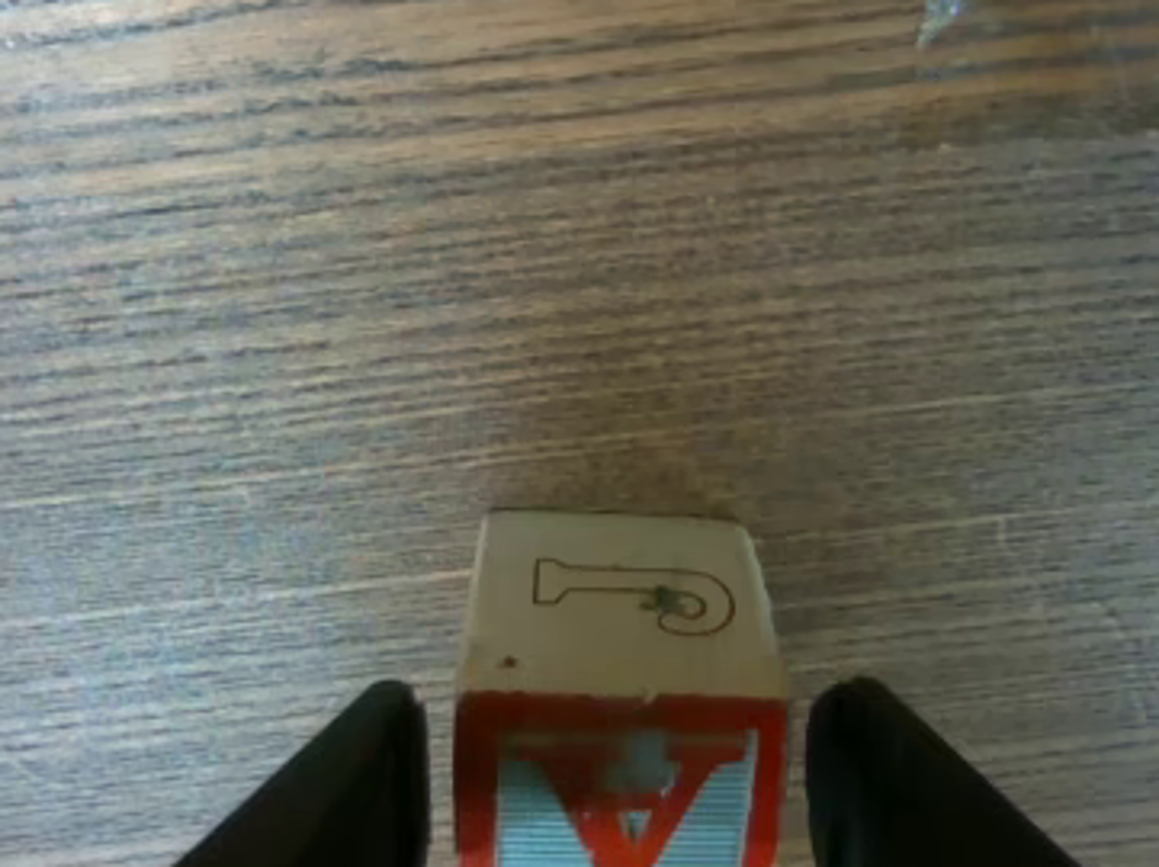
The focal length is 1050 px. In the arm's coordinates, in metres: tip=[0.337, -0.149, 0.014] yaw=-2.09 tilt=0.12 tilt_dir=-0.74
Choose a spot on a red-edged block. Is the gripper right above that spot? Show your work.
Red-edged block: at (601, 858)
Going straight down, the gripper lands at: (626, 734)
Error right in the picture ≈ -0.002 m
Error up in the picture ≈ -0.008 m
Picture right, in the arm's axes = (cos(yaw), sin(yaw)) = (cos(-2.09), sin(-2.09)) = (-0.496, -0.868)
Picture up, in the arm's axes = (-sin(yaw), cos(yaw)) = (0.868, -0.496)
Move = error right * picture right + error up * picture up = -0.002 * (-0.496, -0.868) + (-0.008) * (0.868, -0.496) = (-0.006, 0.006) m
New position = tip + move = (0.337, -0.149) + (-0.006, 0.006) = (0.331, -0.143) m
Length of the move = sqrt((-0.006)^2 + 0.006^2) = 0.008 m
Lined up (within 0.02 m)? 0.008 < 0.02, so yes
